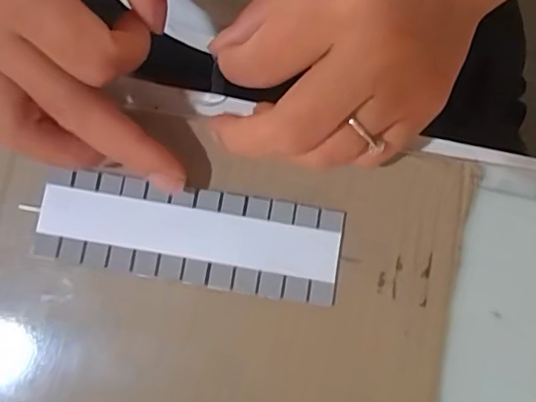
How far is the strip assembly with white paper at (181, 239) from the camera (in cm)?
22.7
